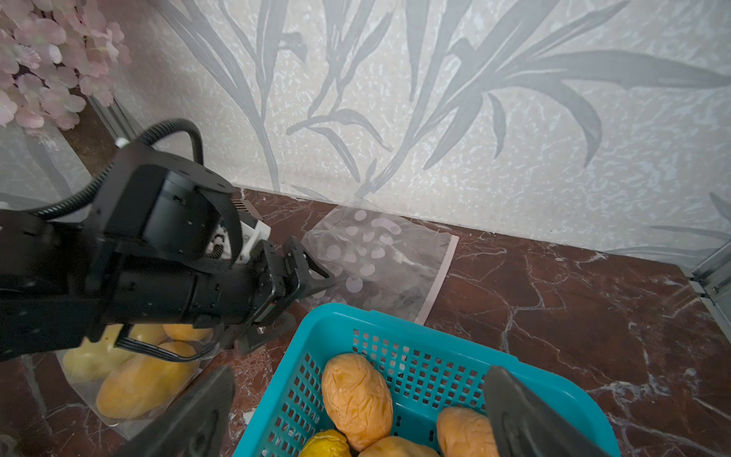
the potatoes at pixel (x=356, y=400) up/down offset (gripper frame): 16cm down
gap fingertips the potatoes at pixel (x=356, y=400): 18cm
